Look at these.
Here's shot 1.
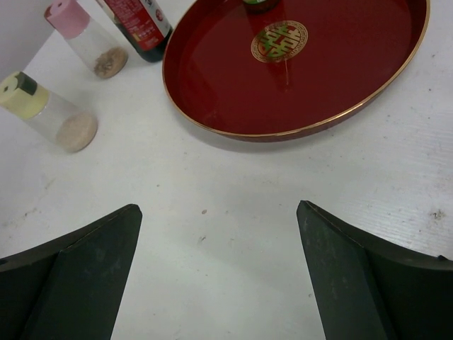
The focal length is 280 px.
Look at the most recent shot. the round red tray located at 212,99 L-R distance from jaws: 12 millimetres to the left.
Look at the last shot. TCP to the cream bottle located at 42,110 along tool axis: 194 millimetres.
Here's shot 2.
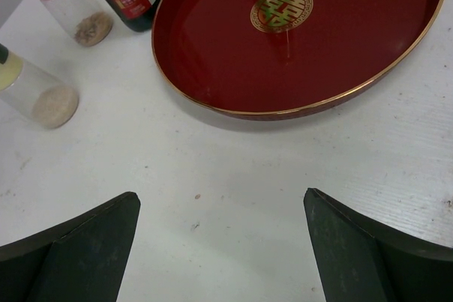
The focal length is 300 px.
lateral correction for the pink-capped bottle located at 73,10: Left.
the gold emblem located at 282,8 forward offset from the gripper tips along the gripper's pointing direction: 256 millimetres.
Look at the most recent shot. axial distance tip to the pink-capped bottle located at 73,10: 312 millimetres.
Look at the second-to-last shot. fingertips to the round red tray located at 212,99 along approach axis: 204 millimetres.
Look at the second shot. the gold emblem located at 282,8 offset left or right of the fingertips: 64 millimetres to the right.
